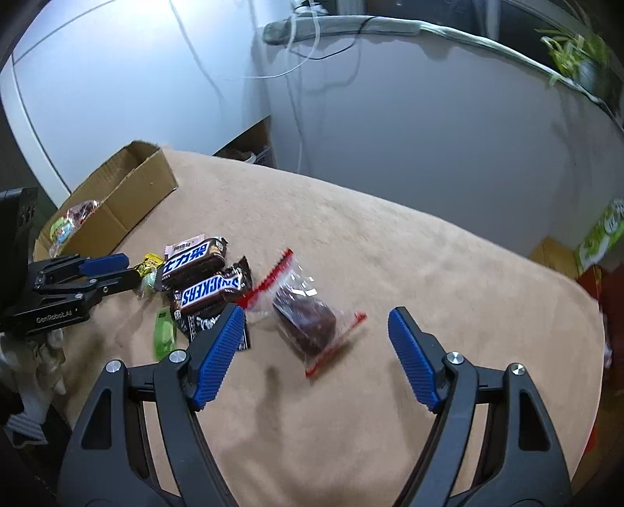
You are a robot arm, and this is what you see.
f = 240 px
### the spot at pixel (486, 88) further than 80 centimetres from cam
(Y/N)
N

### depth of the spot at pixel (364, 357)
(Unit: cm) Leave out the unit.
14.7

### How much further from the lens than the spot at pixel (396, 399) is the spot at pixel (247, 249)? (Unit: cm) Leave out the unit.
8.3

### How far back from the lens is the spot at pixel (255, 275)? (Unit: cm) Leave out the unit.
19.3

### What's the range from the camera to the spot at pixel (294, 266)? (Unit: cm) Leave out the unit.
16.3

